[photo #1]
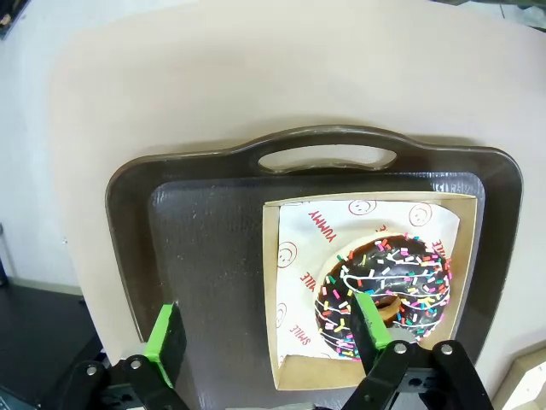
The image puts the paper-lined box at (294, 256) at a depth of 20 cm.
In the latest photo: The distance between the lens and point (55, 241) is 115 cm.
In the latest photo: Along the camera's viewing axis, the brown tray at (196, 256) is 22 cm out.
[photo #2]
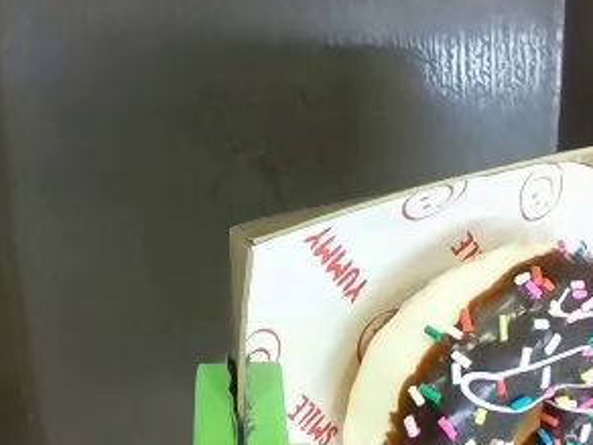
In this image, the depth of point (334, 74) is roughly 30 cm.
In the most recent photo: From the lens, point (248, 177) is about 31 cm away.
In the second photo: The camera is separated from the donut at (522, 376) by 17 cm.
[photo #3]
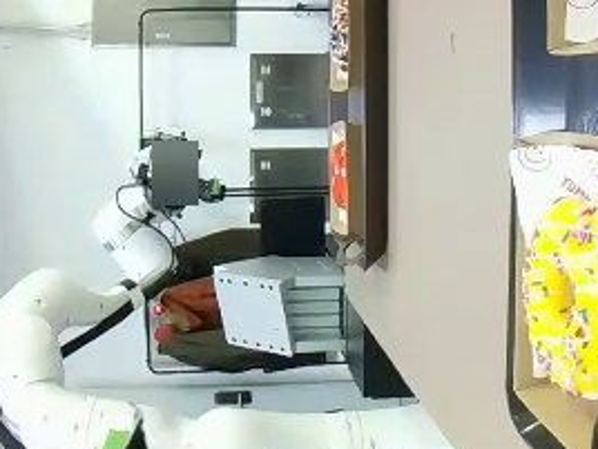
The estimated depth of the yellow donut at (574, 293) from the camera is 35 cm.
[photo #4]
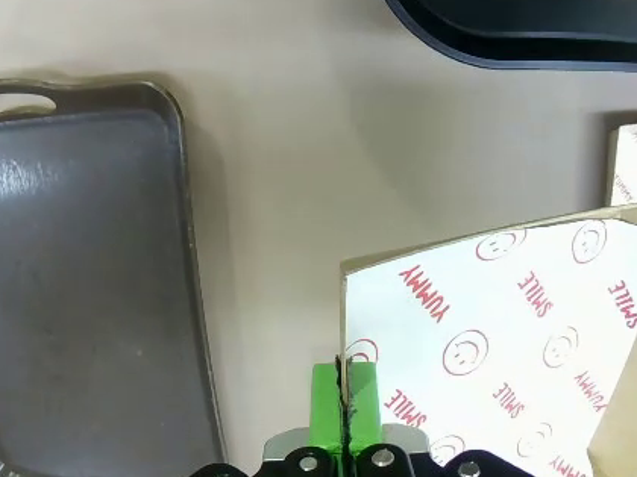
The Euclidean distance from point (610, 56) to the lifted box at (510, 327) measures 25 cm.
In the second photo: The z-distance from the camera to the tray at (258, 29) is 29 cm.
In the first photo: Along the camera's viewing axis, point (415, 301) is 17 cm out.
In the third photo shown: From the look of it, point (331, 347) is 225 cm from the camera.
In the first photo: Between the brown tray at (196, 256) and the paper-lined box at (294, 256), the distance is 7 cm.
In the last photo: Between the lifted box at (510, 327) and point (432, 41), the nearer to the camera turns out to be the lifted box at (510, 327).
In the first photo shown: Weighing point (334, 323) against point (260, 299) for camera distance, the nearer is point (334, 323).
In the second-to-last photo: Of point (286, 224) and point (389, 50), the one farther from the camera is point (286, 224).
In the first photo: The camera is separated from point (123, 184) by 18 cm.
